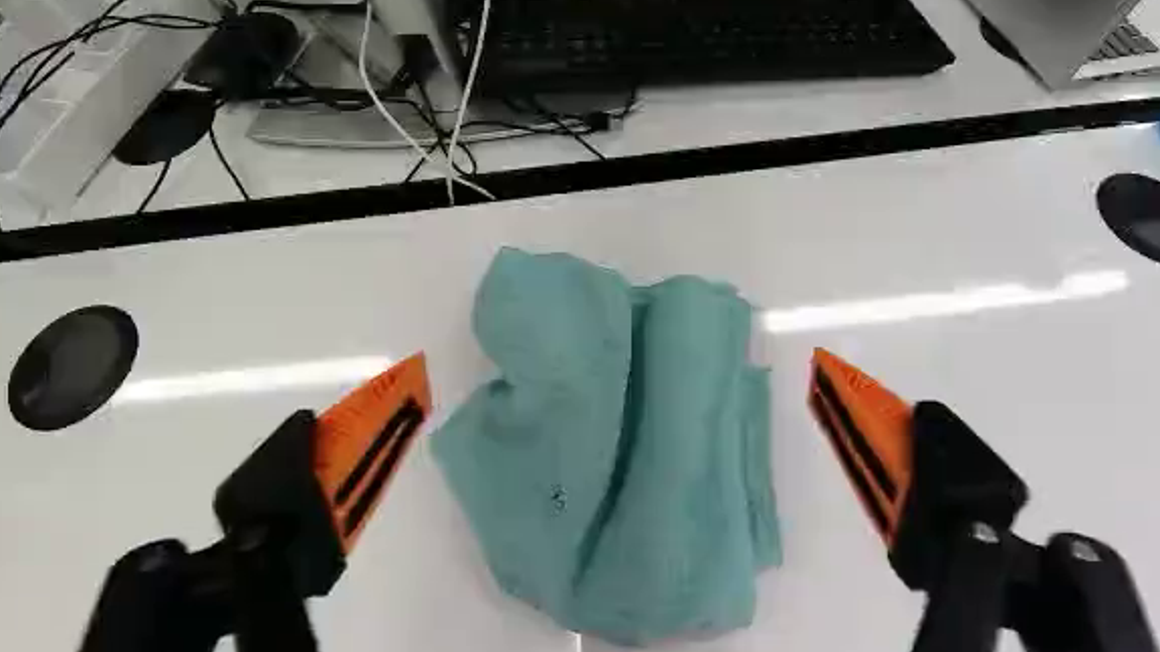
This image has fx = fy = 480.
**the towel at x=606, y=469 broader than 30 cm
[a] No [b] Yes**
a

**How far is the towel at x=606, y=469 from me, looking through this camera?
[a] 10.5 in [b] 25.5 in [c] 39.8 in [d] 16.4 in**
a

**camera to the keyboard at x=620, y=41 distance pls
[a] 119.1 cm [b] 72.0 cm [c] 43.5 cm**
c

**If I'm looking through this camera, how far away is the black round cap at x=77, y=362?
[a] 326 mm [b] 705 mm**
a

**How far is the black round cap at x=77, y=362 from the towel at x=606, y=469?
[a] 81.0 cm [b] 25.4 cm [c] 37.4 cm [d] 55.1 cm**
c

